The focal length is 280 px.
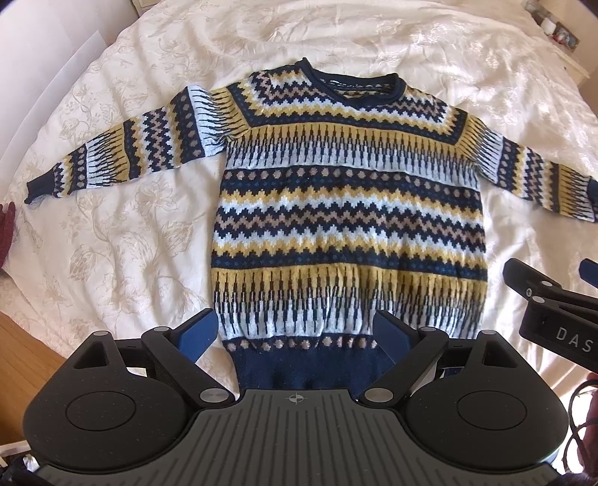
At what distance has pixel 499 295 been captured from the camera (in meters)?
0.320

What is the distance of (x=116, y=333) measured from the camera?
12.24 inches

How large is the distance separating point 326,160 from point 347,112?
10.6 cm

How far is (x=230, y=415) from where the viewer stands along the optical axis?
0.173 feet

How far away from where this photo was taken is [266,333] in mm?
307

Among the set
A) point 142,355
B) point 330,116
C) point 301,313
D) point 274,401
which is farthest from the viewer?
point 330,116

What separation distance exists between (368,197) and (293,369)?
0.753 feet

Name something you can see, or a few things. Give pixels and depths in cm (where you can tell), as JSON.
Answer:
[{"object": "white bedspread", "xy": [130, 232], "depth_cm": 34.6}, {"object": "dark red cloth", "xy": [5, 232]}, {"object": "small knitted sweater", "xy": [347, 209], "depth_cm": 34.6}]

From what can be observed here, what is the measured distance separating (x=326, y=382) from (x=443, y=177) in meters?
0.324

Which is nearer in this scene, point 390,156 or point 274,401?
point 274,401

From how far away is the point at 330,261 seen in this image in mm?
333

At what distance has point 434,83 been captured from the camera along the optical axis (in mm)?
422

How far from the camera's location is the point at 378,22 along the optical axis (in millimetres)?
485

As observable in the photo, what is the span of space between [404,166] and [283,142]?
176 mm

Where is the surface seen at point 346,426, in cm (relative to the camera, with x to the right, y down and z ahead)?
(1.0, 3.8, 5.0)

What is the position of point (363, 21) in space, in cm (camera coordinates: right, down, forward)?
(15.1, -53.8, 48.4)

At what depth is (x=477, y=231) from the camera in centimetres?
33.6

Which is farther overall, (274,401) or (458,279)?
(458,279)
